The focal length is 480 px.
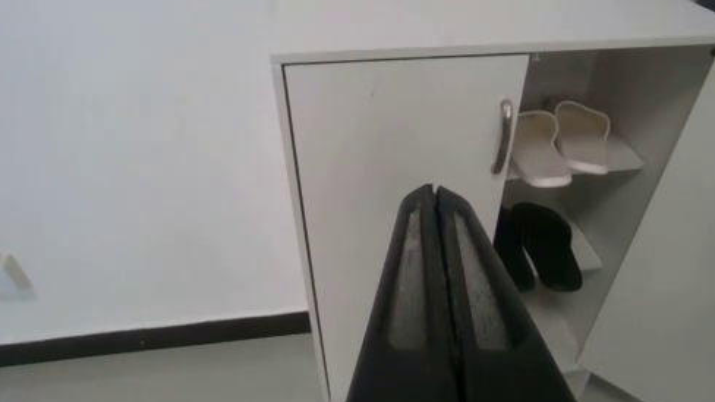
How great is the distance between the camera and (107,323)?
101.5cm

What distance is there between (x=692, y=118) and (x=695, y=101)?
0.019 metres

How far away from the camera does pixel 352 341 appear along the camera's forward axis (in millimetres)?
696

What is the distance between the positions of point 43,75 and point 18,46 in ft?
0.140

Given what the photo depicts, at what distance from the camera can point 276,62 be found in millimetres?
433

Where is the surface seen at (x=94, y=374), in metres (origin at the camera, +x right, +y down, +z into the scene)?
(-0.551, 0.367, 1.036)

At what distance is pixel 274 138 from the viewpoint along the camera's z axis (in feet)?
2.606

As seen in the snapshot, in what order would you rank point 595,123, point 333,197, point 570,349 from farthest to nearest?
point 570,349 → point 595,123 → point 333,197

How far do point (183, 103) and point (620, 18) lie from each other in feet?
1.965

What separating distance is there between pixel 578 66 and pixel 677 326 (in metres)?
0.439

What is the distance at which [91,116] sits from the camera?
2.470 ft

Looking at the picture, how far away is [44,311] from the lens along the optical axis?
98.0 centimetres

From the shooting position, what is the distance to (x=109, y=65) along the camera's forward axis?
710mm

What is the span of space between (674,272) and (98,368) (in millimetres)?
1105

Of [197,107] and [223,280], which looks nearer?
[197,107]

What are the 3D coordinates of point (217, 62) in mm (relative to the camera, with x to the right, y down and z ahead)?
(-200, -199, 720)

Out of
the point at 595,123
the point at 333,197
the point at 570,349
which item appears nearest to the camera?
the point at 333,197

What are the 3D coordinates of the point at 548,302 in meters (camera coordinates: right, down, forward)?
(0.402, 0.214, 0.969)

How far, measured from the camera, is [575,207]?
86.3 cm

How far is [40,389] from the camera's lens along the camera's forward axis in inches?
40.09

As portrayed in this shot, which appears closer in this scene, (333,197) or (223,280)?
(333,197)

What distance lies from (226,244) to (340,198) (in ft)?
1.507

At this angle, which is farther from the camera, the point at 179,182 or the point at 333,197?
the point at 179,182
